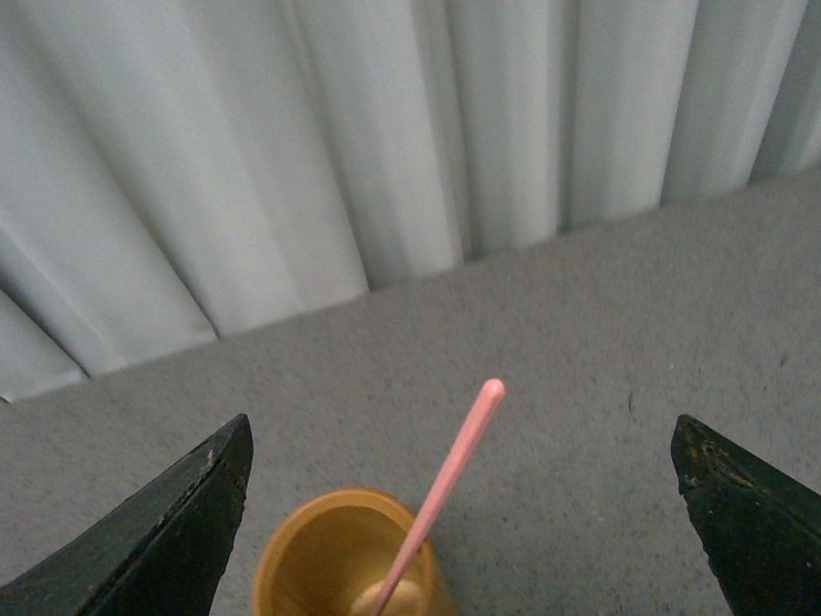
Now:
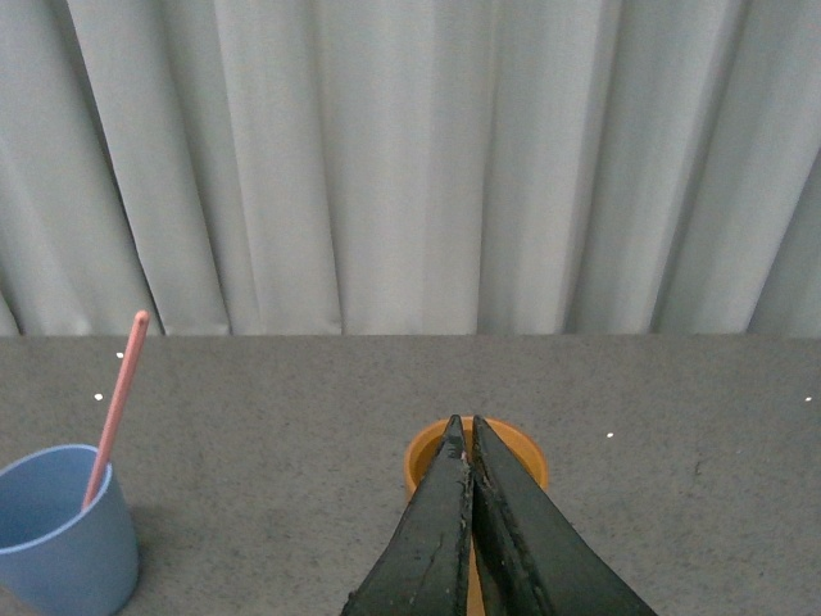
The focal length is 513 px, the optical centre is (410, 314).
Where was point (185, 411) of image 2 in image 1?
[46, 503]
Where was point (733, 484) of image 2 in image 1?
[670, 411]
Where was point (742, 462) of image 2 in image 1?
[676, 379]
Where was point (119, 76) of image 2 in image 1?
out of view
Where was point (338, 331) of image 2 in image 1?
[211, 336]
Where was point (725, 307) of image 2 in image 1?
[633, 183]
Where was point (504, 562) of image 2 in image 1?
on the gripper
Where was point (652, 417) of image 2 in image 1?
[574, 349]
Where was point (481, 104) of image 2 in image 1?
[271, 20]
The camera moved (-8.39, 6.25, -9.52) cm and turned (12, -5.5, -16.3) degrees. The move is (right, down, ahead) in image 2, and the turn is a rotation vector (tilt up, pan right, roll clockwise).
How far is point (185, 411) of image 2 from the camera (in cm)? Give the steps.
Same point in image 1: (46, 503)
Lens distortion: small
Without the rotation = (46, 503) rotated by (-12, 5.5, 16.3) degrees = (37, 507)
Parallax in x = 37 - 185 = -148 px
Pixels from centre = 37 - 410 = -373 px
Depth = (focal length * move right - pixels from centre * move ahead) / parallax = (513 * (-8.39) - (-373) * (-9.52)) / (-148) = (-4304.07 - 3550.96) / (-148) = -7855.03 / (-148) = 53.1 cm
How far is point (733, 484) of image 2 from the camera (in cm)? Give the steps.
Same point in image 1: (670, 411)
Lens distortion: small
Without the rotation = (670, 411) rotated by (-12, 5.5, 16.3) degrees = (700, 626)
Parallax in y = 626 - 484 = 142 px
Pixels from centre = 626 - 314 = 312 px
Depth = (focal length * move down - pixels from centre * move ahead) / parallax = (513 * 6.25 - 312 * (-9.52)) / 142 = (3206.25 - (-2970.24)) / 142 = 6176.49 / 142 = 43.5 cm
